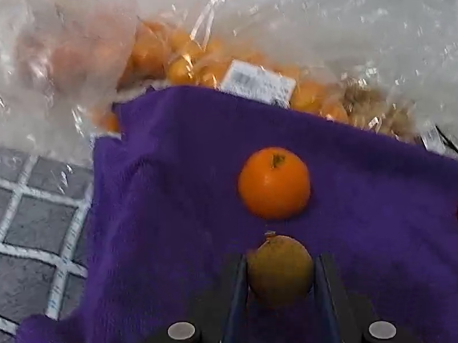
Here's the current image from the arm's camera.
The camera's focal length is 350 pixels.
Sorting the yellow fruit near <280, 266> and the orange near <274, 182> by pixel row counted from the top, largest first, which ends up first in the list: the yellow fruit near <280, 266> or the orange near <274, 182>? Answer: the yellow fruit
Treated as a south-up map, would the orange near <274, 182> lie to the north of the yellow fruit near <280, 266>? Answer: no
The left gripper takes the orange near <274, 182> and the right gripper takes the yellow fruit near <280, 266>, both held across their width. Which gripper is closed further, right arm or left arm? Answer: right arm
To focus on the orange near <274, 182> instead of the yellow fruit near <280, 266>, should a photographer set the lens nearer or farther? Answer: farther
A snug case is made for the yellow fruit near <280, 266> and another for the orange near <274, 182>. Which case should the gripper reach for to store the yellow fruit near <280, 266>, the smaller box or the bigger box? Answer: the smaller box
